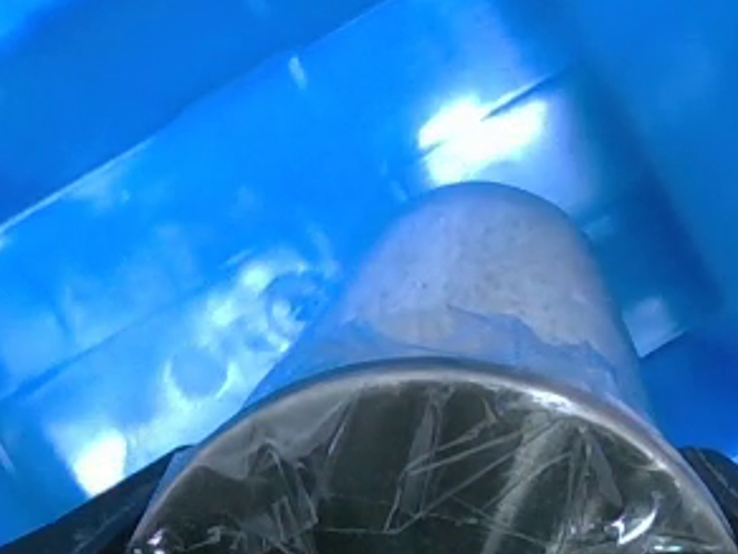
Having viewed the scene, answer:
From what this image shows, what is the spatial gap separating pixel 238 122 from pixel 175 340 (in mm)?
64

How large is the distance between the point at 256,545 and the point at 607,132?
0.218 metres

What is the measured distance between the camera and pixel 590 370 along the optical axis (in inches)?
3.84

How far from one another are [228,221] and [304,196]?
0.074 feet

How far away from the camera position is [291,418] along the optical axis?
0.090 metres

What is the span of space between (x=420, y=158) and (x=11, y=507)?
0.497 ft

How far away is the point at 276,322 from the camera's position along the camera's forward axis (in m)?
0.290

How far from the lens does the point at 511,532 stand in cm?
8.7

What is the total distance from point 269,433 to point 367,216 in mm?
200

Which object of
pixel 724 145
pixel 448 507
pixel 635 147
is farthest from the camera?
pixel 635 147

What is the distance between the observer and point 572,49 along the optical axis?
28.1cm

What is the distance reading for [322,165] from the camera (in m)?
0.288

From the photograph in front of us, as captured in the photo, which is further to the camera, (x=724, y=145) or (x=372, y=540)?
(x=724, y=145)

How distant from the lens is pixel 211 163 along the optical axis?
0.289m

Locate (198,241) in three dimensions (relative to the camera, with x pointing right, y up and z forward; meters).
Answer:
(-0.048, 0.010, 0.291)

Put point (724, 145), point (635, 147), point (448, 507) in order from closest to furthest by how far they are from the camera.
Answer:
point (448, 507) < point (724, 145) < point (635, 147)

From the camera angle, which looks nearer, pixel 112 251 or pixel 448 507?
pixel 448 507

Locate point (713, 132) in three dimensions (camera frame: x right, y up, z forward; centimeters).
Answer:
(7.7, 3.2, 21.7)

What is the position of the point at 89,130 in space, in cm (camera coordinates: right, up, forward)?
(-6.9, 3.6, 25.8)

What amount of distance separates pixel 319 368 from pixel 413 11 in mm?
210

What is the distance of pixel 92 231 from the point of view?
0.960ft

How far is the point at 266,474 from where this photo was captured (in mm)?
91
